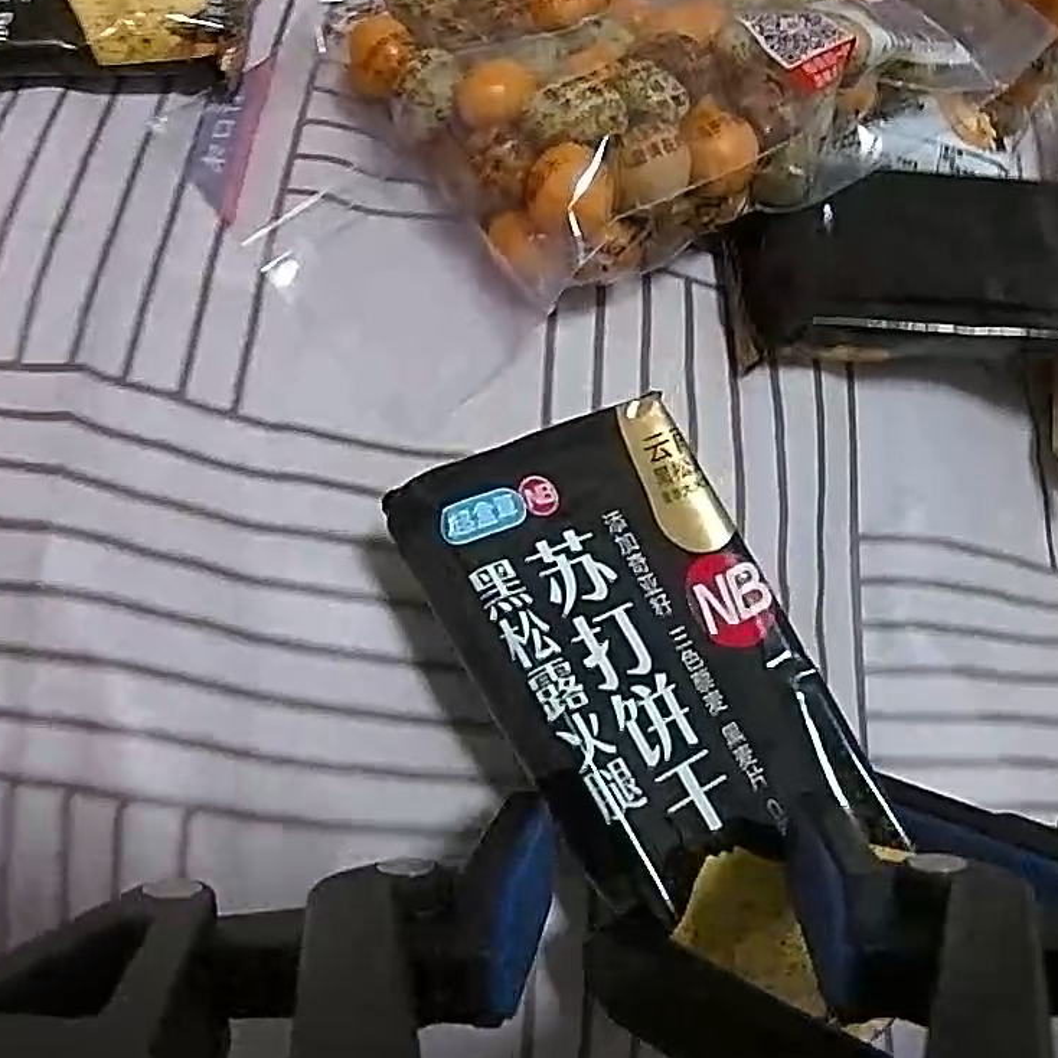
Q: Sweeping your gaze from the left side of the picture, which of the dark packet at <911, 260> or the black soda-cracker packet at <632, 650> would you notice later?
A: The dark packet
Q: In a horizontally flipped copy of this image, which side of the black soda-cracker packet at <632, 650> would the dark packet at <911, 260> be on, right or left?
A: Left
